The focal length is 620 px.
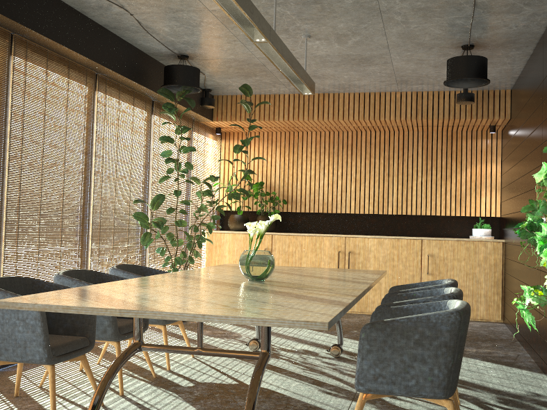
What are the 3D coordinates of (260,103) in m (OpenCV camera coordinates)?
(-0.17, -1.39, 8.39)

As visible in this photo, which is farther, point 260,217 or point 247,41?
point 260,217

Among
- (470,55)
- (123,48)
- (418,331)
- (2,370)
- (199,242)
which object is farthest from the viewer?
(199,242)

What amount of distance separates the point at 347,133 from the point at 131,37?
467cm

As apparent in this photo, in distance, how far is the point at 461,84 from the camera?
272 inches

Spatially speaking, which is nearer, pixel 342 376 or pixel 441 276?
pixel 342 376

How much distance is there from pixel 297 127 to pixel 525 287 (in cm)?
890

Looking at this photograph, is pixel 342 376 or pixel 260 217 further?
pixel 260 217

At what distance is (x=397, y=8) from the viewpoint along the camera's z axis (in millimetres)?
5877

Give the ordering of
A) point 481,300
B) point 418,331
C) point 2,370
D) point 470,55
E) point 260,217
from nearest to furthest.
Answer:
point 418,331, point 2,370, point 470,55, point 481,300, point 260,217

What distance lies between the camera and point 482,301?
9.46 metres

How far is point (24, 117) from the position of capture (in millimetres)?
5901

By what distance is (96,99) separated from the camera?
714 centimetres

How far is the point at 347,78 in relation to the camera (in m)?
8.70

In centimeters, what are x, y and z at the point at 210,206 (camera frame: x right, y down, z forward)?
(-100, 2, 980)

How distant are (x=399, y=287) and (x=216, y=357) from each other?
2032mm

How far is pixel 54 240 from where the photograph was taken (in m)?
6.41

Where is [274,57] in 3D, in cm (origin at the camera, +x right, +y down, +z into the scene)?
(1, -132, 552)

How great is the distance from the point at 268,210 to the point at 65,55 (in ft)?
17.3

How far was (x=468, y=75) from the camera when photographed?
266 inches

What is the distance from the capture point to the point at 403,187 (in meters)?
10.4

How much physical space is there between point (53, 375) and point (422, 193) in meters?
7.48

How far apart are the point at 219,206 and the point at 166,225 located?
82cm
